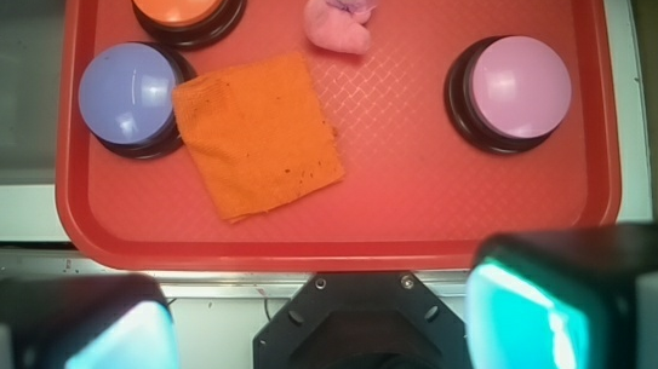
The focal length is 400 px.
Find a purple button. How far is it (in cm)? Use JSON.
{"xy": [126, 92], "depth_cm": 26.0}
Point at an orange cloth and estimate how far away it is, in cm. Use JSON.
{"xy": [259, 133], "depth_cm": 27.0}
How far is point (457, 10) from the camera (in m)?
0.306
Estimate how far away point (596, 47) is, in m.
0.291
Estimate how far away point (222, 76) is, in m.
0.274
